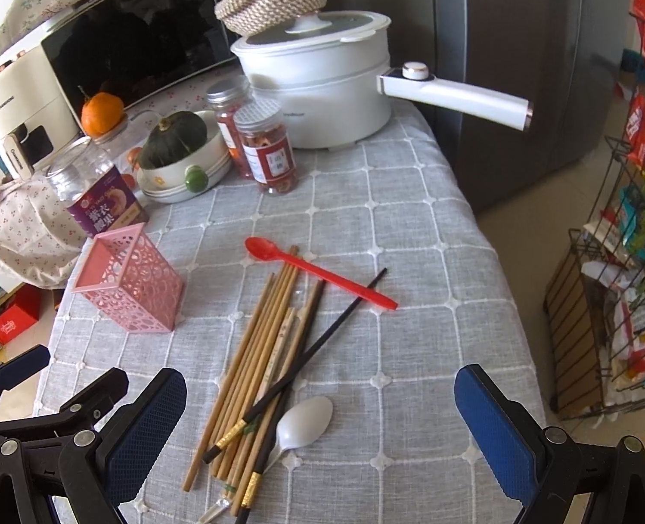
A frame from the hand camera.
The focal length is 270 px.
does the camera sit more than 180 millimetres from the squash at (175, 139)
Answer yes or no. Yes.
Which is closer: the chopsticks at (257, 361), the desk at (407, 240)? The chopsticks.
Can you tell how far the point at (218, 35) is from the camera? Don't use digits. Four hundred eighty-five millimetres.
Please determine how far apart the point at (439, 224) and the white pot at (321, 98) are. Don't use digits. Two hundred twenty-three millimetres.
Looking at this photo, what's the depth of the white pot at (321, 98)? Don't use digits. Three hundred eighty-one millimetres.
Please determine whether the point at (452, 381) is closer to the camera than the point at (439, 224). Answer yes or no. Yes.
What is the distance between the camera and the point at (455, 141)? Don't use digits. Five hundred twenty millimetres.
